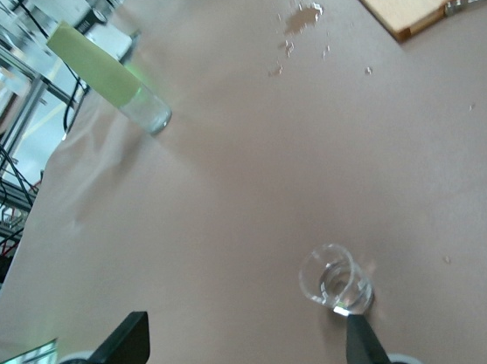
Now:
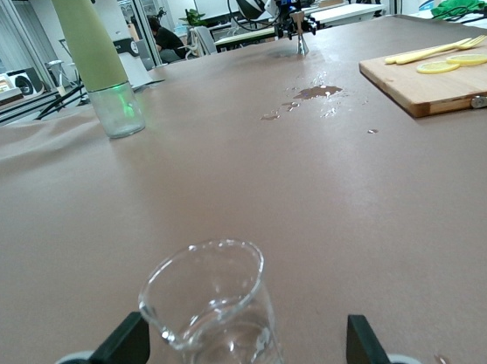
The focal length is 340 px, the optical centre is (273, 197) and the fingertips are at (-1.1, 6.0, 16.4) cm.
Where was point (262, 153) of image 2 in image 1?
[290, 121]
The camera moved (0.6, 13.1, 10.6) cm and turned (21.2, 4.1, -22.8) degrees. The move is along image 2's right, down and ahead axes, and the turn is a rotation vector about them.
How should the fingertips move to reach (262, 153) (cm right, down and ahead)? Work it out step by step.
Match in image 1: (290, 121)
Lens distortion: small
With the camera's turn undone = (290, 121) rotated by (-21.2, -4.1, 22.8) degrees = (269, 253)
Parallax in y = 253 − 153 = 100 px
Pixels from centre = 253 − 197 = 56 px
Depth = (focal length × move down − pixels from centre × move ahead) ÷ parallax = (340 × 13.1 − 56 × 10.6) ÷ 100 = (4454 − 593.6) ÷ 100 = 3860.4 ÷ 100 = 38.6 cm
Right of the camera = (x − centre x) × depth ÷ focal length = (262 − 273) × 38.6 ÷ 340 = -1.2 cm
Down from the camera = (y − centre y) × depth ÷ focal length = (153 − 197) × 38.6 ÷ 340 = -5.0 cm
From the fingertips = (right, down, depth) − fingertips = (-1.2, -5.0, 38.6) − (-1.1, 6.0, 16.4) = (-0.1, -11.0, 22.2) cm
Between the fingers? no
